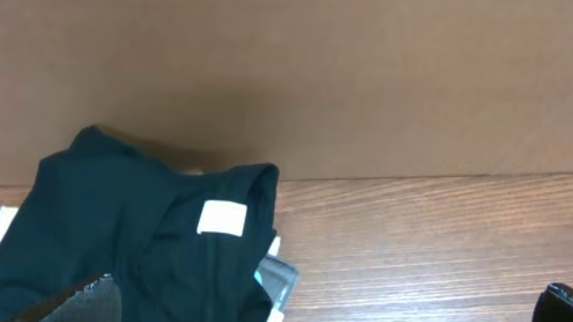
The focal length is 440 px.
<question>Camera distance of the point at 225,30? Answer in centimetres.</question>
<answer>Estimated at 33.2 cm.</answer>
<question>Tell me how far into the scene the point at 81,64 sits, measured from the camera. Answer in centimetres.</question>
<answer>The camera is 36.7 cm from the point at 81,64.</answer>
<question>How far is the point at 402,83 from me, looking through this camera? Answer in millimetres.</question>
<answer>The point at 402,83 sits about 393 mm away.</answer>
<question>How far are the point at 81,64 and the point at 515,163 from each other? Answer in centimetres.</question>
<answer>It's about 51.0 cm.</answer>
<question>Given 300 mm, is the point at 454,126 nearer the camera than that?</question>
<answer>No</answer>
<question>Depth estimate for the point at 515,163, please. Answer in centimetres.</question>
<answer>Approximately 55.4 cm.</answer>
